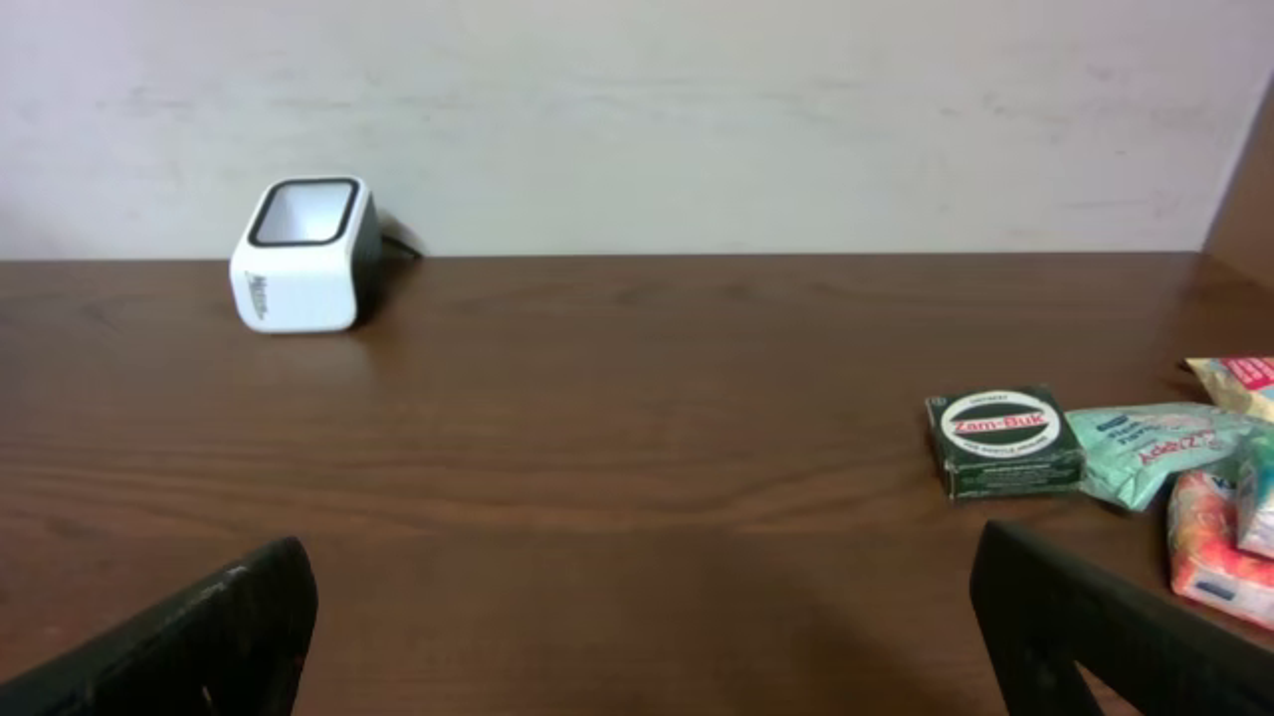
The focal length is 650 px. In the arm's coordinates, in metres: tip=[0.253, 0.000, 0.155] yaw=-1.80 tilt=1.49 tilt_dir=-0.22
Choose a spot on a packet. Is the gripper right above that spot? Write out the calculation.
Packet: pixel (1147, 440)
Going straight down, the gripper lands: below the image
Gap right in the image ≈ 0.267 m
Gap up in the image ≈ 0.208 m
Image right, in the arm's axes = (cos(yaw), sin(yaw)) = (cos(-1.80), sin(-1.80)) = (-0.227, -0.974)
Image up, in the arm's axes = (-sin(yaw), cos(yaw)) = (0.974, -0.227)
Move = gap right × image right + gap up × image up = 0.267 × (-0.227, -0.974) + 0.208 × (0.974, -0.227) = (0.142, -0.307) m
Target = tip + move = (0.253, 0.000) + (0.142, -0.307) = (0.395, -0.307) m
Length of the move = √(0.142² + (-0.307)²) = 0.338 m
Lined up (within 0.02 m)? 0.338 ≥ 0.02, so no
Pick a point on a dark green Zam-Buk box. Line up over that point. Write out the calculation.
Dark green Zam-Buk box: pixel (1010, 454)
Going straight down, the gripper lands: below the image
Gap right in the image ≈ 0.190 m
Gap up in the image ≈ 0.198 m
Image right, in the arm's axes = (cos(yaw), sin(yaw)) = (cos(-1.80), sin(-1.80)) = (-0.227, -0.974)
Image up, in the arm's axes = (-sin(yaw), cos(yaw)) = (0.974, -0.227)
Move = gap right × image right + gap up × image up = 0.190 × (-0.227, -0.974) + 0.198 × (0.974, -0.227) = (0.150, -0.230) m
Target = tip + move = (0.253, 0.000) + (0.150, -0.230) = (0.403, -0.230) m
Length of the move = √(0.150² + (-0.230)²) = 0.275 m
Lined up before moving (within 0.02 m)? 0.275 ≥ 0.02, so no
